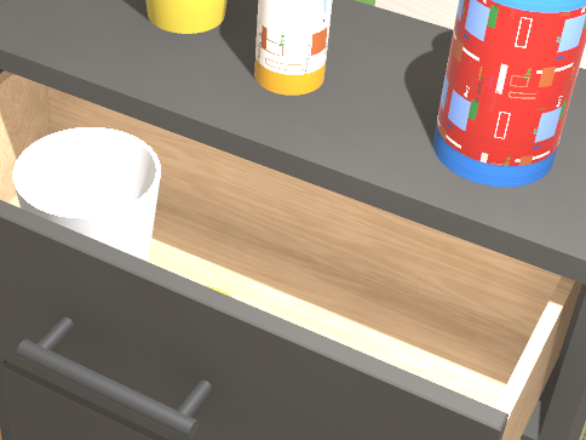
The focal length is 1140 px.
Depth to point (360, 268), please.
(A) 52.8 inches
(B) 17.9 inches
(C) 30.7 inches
(C) 30.7 inches
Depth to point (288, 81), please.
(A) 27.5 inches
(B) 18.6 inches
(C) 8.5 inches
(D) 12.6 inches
(A) 27.5 inches
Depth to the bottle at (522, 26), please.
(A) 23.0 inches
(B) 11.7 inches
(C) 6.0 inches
(A) 23.0 inches
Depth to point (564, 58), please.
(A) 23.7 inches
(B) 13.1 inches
(A) 23.7 inches
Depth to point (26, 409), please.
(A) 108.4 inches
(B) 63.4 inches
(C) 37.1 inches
(C) 37.1 inches
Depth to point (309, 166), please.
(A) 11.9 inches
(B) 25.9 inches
(B) 25.9 inches
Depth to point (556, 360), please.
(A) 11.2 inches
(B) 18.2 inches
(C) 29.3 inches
(C) 29.3 inches
